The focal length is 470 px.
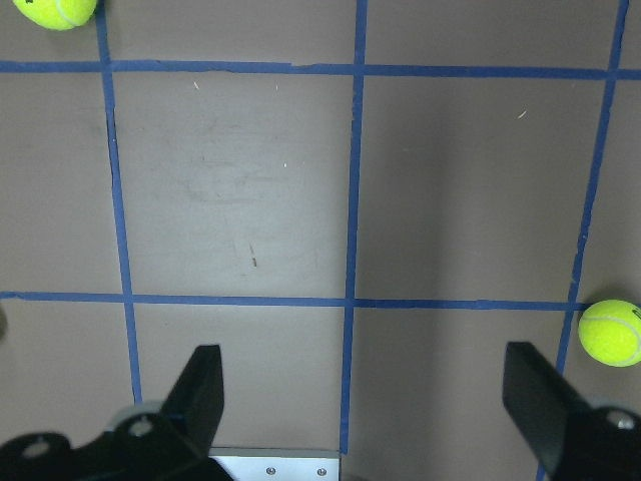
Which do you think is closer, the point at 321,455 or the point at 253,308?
the point at 253,308

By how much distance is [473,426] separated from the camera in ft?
1.798

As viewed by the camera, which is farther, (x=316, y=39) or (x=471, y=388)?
(x=471, y=388)

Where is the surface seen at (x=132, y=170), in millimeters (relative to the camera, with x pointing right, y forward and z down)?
(-196, 468, -68)

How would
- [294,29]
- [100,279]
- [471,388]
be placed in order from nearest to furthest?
[294,29]
[100,279]
[471,388]

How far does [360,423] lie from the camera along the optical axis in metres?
0.547

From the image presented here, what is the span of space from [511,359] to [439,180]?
0.350 meters

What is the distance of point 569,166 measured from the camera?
466 millimetres

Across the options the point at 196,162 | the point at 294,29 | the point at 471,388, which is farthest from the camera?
the point at 471,388

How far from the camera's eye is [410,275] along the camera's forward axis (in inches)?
19.58

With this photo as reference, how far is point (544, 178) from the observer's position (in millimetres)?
469

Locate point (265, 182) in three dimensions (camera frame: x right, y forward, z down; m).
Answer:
(-0.063, 0.471, -0.056)

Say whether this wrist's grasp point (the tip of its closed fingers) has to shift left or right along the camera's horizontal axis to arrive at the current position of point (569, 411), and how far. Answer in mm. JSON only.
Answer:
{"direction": "right", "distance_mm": 43}

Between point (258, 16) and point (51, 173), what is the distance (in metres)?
0.258

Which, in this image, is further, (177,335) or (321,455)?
(321,455)

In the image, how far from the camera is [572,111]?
0.452m

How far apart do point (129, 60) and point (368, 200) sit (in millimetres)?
264

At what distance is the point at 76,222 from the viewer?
483mm

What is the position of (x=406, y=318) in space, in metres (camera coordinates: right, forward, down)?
(0.084, 0.511, 0.087)

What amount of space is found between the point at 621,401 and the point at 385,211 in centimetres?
35.8

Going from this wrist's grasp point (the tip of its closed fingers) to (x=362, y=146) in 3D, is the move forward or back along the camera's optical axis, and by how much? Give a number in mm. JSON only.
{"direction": "forward", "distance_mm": 302}

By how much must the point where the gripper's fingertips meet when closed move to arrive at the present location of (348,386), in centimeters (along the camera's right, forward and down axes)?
(1.1, 37.5, 13.0)

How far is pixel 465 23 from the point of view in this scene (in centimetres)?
43.1

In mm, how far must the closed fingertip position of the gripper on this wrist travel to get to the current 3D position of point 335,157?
327

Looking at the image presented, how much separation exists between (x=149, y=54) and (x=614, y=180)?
470 mm

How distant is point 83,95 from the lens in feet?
1.473

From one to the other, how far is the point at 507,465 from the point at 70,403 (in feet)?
1.713
